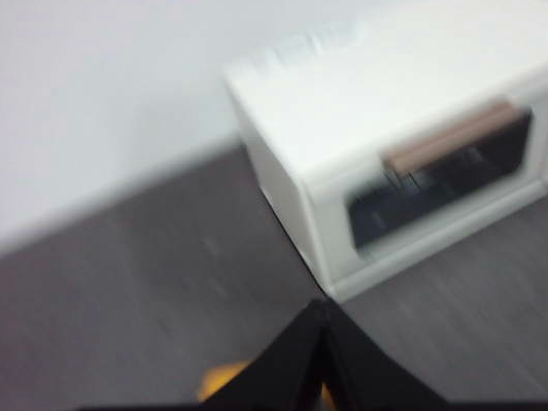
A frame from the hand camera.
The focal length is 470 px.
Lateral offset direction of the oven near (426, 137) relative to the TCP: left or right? right
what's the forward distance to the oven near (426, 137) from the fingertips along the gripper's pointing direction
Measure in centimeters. 31.5 centimeters
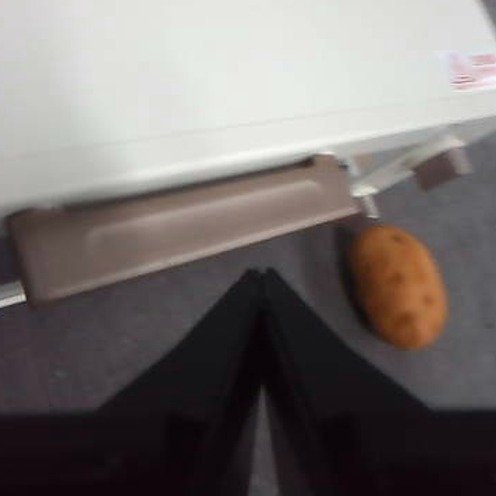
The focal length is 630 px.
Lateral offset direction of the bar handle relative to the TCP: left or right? left
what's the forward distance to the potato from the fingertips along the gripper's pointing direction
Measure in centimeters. 28.6 centimeters
